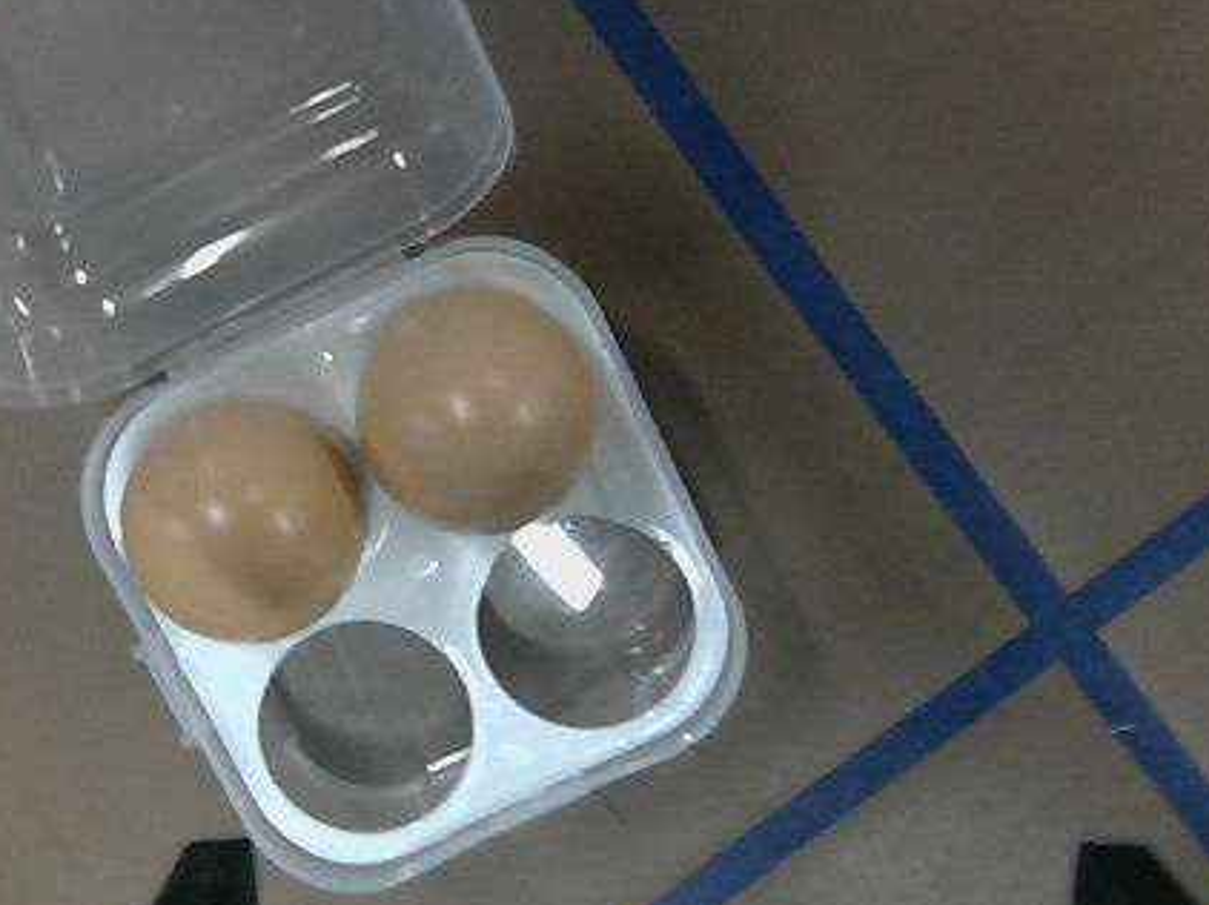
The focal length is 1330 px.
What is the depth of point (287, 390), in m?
0.236
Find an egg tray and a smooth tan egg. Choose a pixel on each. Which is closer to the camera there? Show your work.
Egg tray: pixel (474, 760), depth ~ 24.8 cm
Smooth tan egg: pixel (244, 499), depth ~ 21.4 cm
Compare the depths: 21.4 < 24.8
Answer: smooth tan egg
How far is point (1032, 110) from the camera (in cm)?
26.1
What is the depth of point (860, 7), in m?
0.258
